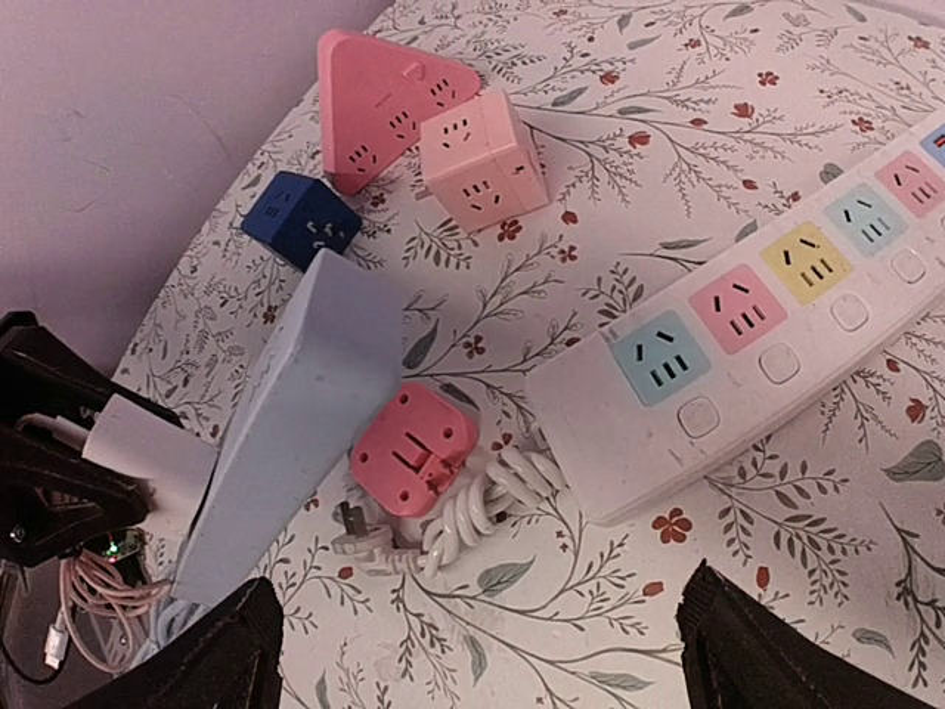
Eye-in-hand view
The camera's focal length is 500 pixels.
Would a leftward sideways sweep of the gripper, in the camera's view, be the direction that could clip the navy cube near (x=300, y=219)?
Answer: yes
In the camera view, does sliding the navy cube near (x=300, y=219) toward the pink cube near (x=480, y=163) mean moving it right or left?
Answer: right
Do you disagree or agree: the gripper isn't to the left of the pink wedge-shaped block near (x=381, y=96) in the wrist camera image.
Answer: agree
